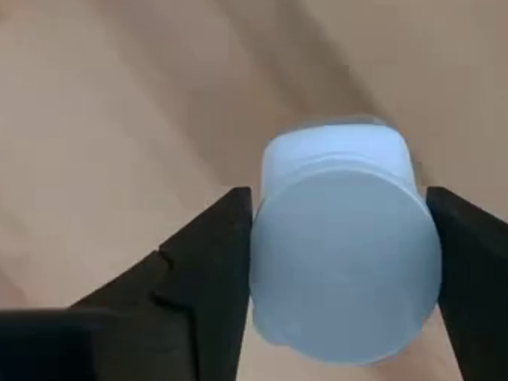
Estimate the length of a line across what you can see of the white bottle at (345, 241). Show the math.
Real size ≈ 5.2 cm
Edge pixels: (345, 123), (345, 363)
Size in the image = 363 − 123 = 240 px
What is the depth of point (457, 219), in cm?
8.8
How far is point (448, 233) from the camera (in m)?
0.091
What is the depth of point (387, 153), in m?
0.114
